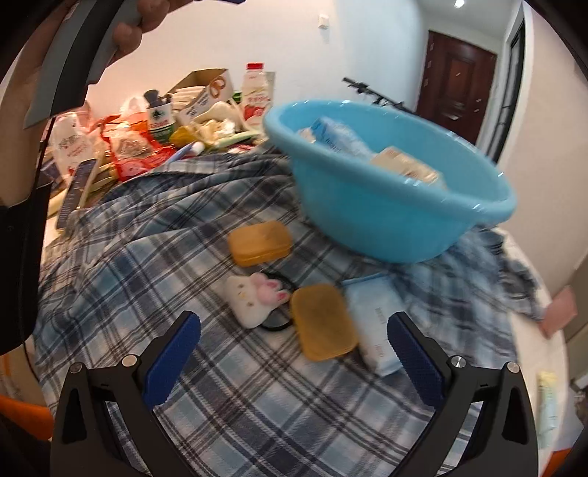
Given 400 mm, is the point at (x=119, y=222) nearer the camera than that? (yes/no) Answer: Yes.
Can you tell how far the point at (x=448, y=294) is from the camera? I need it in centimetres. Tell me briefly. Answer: The distance between the lens and the point at (x=448, y=294) is 19.6 cm.
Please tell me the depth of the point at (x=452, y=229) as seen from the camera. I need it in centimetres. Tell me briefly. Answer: The point at (x=452, y=229) sits 15.9 cm from the camera.
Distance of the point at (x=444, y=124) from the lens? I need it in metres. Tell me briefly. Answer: In this image, the depth of the point at (x=444, y=124) is roughly 2.631 m.
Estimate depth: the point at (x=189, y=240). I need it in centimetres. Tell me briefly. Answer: The point at (x=189, y=240) is at a depth of 22.7 cm.
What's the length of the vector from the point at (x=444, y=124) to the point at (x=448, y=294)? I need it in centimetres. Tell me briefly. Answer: The real-world distance between the point at (x=444, y=124) and the point at (x=448, y=294) is approximately 389.2 cm.
